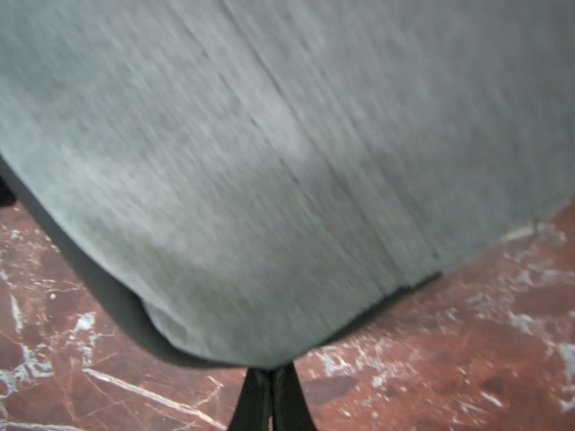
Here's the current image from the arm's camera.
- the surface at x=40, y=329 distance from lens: 12.8 cm.
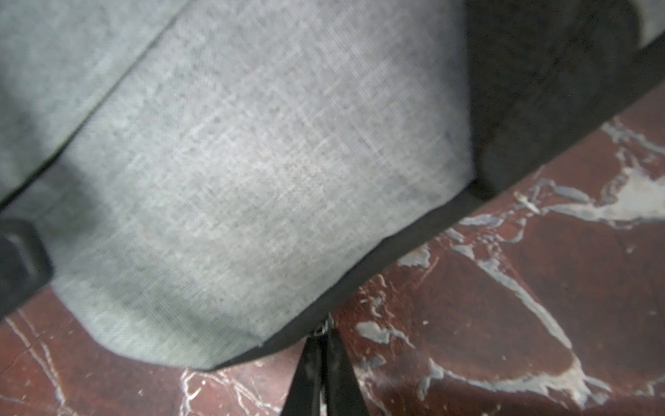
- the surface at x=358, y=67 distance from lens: 6.3 cm.
